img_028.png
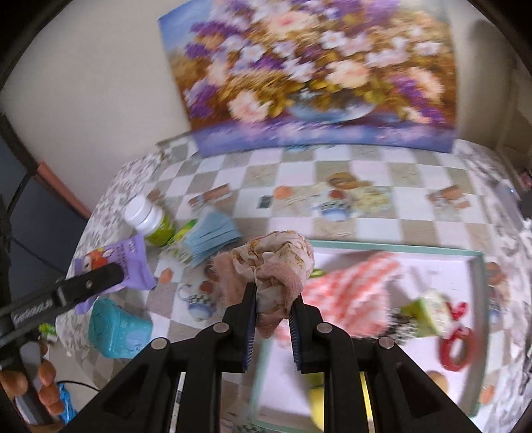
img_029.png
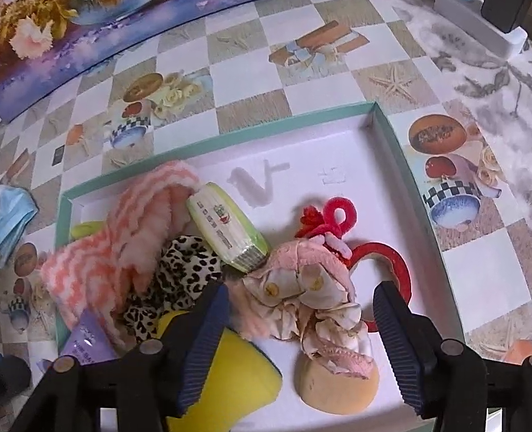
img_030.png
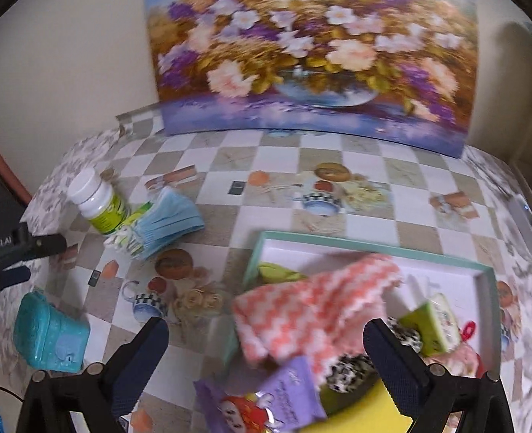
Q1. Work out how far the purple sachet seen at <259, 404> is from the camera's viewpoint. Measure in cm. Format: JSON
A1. {"result_cm": 12.2}

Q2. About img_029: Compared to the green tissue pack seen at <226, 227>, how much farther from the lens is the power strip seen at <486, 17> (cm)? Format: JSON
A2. {"result_cm": 5.9}

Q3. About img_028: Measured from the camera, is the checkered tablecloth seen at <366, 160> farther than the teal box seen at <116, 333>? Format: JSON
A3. {"result": true}

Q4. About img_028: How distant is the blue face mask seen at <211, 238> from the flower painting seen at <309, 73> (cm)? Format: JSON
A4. {"result_cm": 33.4}

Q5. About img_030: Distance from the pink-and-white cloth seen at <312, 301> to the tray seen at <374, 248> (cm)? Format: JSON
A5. {"result_cm": 8.6}

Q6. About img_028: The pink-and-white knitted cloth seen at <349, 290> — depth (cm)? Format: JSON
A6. {"result_cm": 19.8}

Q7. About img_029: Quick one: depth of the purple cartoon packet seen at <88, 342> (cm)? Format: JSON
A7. {"result_cm": 17.8}

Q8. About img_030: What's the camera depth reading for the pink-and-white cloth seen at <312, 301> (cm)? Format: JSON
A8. {"result_cm": 19.4}

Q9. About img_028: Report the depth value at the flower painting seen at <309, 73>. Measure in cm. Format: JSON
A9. {"result_cm": 27.9}

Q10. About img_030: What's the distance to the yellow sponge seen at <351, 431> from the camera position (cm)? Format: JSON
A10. {"result_cm": 10.7}

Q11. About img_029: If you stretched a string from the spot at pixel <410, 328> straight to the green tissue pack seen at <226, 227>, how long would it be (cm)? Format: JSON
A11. {"result_cm": 10.9}

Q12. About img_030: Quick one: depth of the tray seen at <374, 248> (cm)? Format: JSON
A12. {"result_cm": 22.0}

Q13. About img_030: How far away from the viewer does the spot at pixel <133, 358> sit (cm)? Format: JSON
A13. {"result_cm": 6.3}

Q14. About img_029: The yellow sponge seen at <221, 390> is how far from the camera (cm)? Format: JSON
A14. {"result_cm": 15.0}

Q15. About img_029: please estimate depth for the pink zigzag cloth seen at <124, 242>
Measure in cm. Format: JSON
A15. {"result_cm": 19.8}

